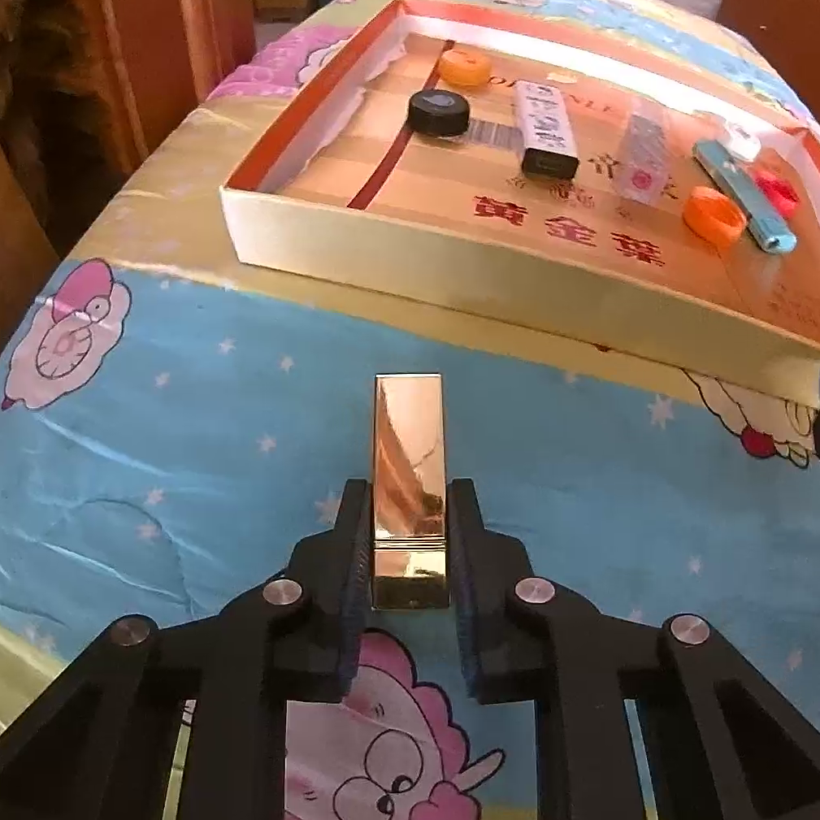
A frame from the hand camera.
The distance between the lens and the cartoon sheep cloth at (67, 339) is 6 inches.
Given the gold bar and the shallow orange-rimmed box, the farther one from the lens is the shallow orange-rimmed box.
